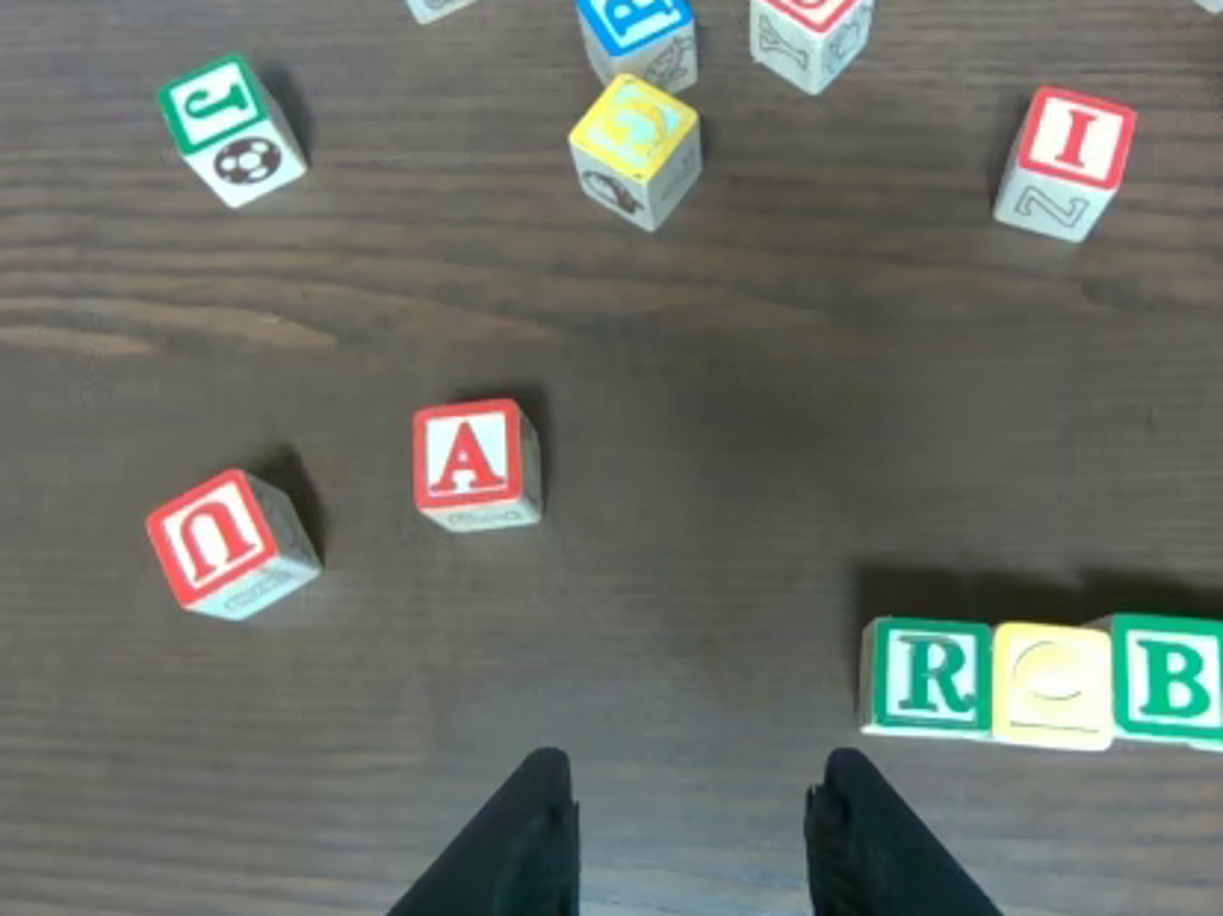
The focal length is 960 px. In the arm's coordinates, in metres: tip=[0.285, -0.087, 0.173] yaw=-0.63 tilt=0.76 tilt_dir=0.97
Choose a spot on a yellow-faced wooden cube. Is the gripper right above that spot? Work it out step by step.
Yellow-faced wooden cube: pixel (1050, 657)
Where the gripper would land: (701, 776)
Gap right in the image ≈ 0.090 m
Gap up in the image ≈ 0.030 m
Image right, in the arm's axes = (cos(yaw), sin(yaw)) = (cos(-0.63), sin(-0.63)) = (0.808, -0.589)
Image up, in the arm's axes = (-sin(yaw), cos(yaw)) = (0.589, 0.808)
Move = gap right × image right + gap up × image up = 0.090 × (0.808, -0.589) + 0.030 × (0.589, 0.808) = (0.090, -0.029) m
Goal = tip + move = (0.285, -0.087) + (0.090, -0.029) = (0.375, -0.116) m
Length of the move = √(0.090² + (-0.029)²) = 0.095 m
Lined up (within 0.02 m)? 0.095 ≥ 0.02, so no
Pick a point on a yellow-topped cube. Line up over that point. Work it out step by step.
Yellow-topped cube: pixel (636, 134)
Where the gripper would land: (701, 776)
Gap right in the image ≈ -0.019 m
Gap up in the image ≈ 0.186 m
Image right, in the arm's axes = (cos(yaw), sin(yaw)) = (cos(-0.63), sin(-0.63)) = (0.808, -0.589)
Image up, in the arm's axes = (-sin(yaw), cos(yaw)) = (0.589, 0.808)
Move = gap right × image right + gap up × image up = -0.019 × (0.808, -0.589) + 0.186 × (0.589, 0.808) = (0.094, 0.161) m
Goal = tip + move = (0.285, -0.087) + (0.094, 0.161) = (0.379, 0.074) m
Length of the move = √(0.094² + 0.161²) = 0.186 m
Lined up already (within 0.02 m)? 0.186 ≥ 0.02, so no
